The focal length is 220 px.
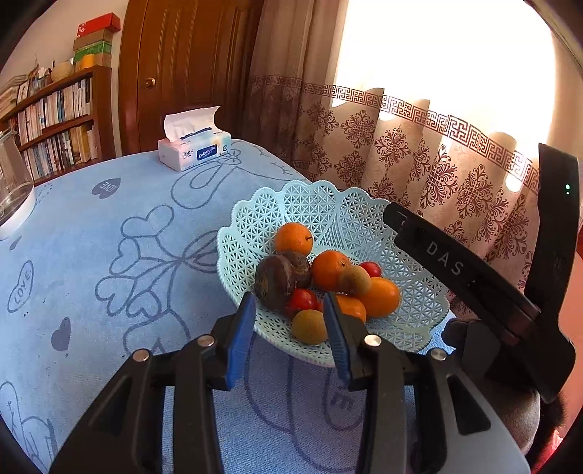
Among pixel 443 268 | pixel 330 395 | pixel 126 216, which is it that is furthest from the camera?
pixel 126 216

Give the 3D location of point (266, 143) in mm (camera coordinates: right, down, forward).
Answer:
(-110, -476, 1016)

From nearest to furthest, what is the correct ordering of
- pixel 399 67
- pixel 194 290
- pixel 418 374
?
1. pixel 418 374
2. pixel 194 290
3. pixel 399 67

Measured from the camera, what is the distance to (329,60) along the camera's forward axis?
638 mm

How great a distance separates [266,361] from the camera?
0.153m

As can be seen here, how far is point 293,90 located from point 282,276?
3.224 feet

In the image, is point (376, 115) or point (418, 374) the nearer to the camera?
point (418, 374)

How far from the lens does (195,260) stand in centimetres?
21.7

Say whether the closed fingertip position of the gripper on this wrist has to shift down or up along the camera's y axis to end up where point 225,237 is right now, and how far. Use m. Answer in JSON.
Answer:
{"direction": "up", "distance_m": 0.038}

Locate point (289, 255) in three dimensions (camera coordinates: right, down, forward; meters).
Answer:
(0.000, 0.013, 0.201)

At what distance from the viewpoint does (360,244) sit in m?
0.263

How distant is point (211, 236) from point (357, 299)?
17.0 cm

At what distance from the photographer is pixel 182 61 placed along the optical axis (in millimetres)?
852

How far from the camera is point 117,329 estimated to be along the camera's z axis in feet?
0.462

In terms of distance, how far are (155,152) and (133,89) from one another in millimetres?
970

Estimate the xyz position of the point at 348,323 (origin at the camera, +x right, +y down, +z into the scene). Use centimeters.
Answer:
(2.6, 3.6, 9.0)

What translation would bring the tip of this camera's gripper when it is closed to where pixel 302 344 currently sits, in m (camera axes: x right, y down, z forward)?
(0.009, 0.036, 0.012)

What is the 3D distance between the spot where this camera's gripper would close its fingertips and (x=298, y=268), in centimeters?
6.5

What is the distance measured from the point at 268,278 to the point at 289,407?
0.099 meters

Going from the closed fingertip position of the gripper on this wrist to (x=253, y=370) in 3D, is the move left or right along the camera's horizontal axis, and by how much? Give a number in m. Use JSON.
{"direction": "left", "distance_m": 0.026}

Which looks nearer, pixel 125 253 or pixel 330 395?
pixel 330 395

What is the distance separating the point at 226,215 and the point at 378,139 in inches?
19.33

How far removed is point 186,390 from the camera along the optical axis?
0.051m

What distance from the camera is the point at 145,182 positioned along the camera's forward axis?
12.39 inches

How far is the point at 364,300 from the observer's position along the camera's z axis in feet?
0.585

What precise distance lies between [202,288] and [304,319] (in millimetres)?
102

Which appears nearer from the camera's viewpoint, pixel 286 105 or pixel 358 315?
pixel 358 315
